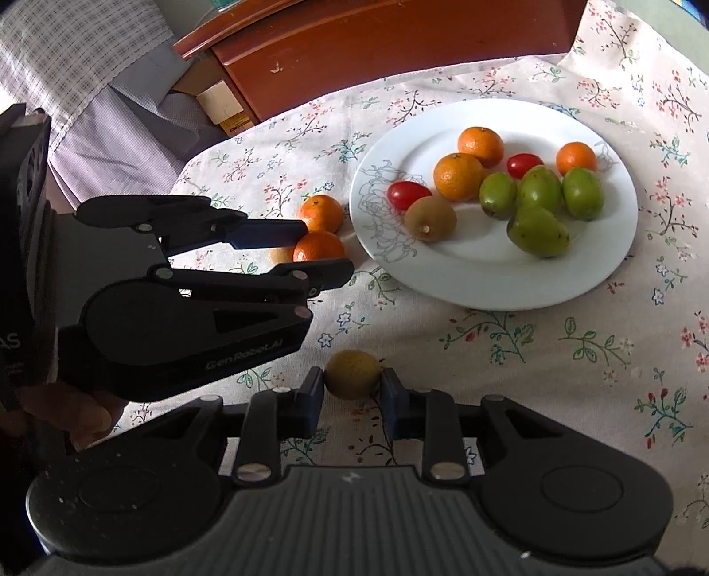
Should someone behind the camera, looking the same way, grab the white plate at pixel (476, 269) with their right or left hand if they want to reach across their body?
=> left
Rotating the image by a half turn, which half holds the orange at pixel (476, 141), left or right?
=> left
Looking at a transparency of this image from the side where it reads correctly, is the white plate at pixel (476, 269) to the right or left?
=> right
